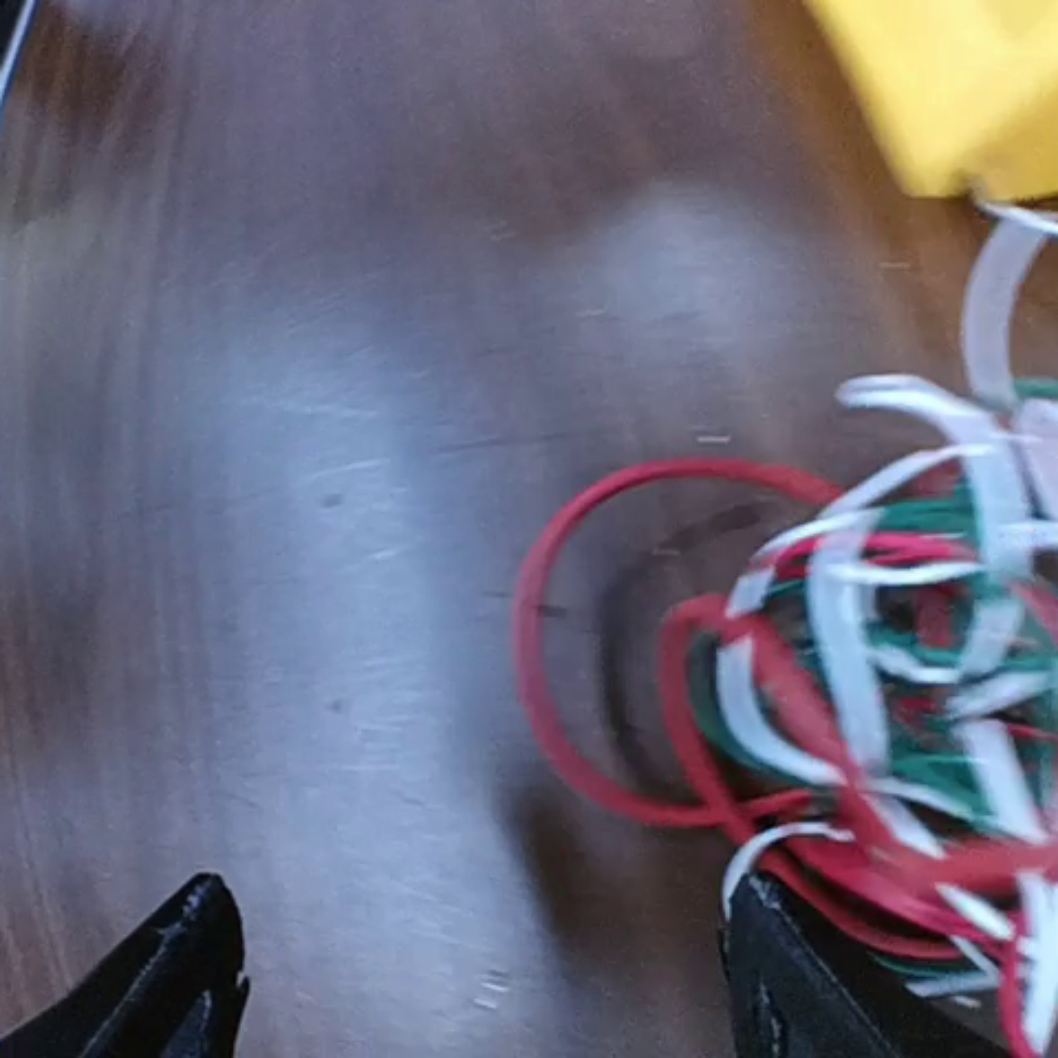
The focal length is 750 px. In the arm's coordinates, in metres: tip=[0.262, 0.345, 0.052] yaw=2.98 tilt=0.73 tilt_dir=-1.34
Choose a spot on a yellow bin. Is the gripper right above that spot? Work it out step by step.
Yellow bin: at (997, 98)
Spot straight below the gripper: (551, 869)
Offset right in the image ≈ 0.088 m
Offset up in the image ≈ 0.111 m
Image right, in the arm's axes = (cos(yaw), sin(yaw)) = (cos(2.98), sin(2.98)) = (-0.987, 0.161)
Image up, in the arm's axes = (-sin(yaw), cos(yaw)) = (-0.161, -0.987)
Move = offset right × image right + offset up × image up = 0.088 × (-0.987, 0.161) + 0.111 × (-0.161, -0.987) = (-0.105, -0.095) m
New position = tip + move = (0.262, 0.345) + (-0.105, -0.095) = (0.157, 0.250) m
Distance to move = √((-0.105)² + (-0.095)²) = 0.142 m
Lined up (within 0.02 m)? 0.142 ≥ 0.02, so no
